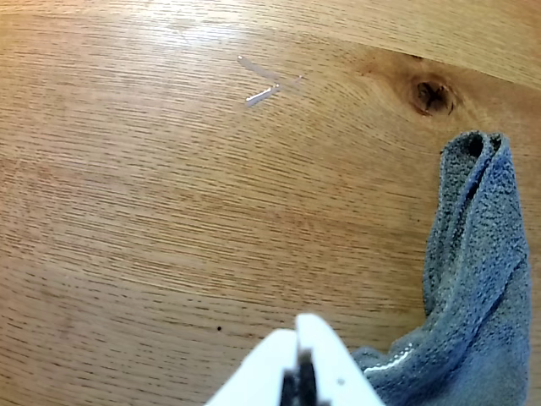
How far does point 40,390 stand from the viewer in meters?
0.09

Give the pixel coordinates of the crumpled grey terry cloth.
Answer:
(474, 278)

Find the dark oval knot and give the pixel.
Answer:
(431,95)
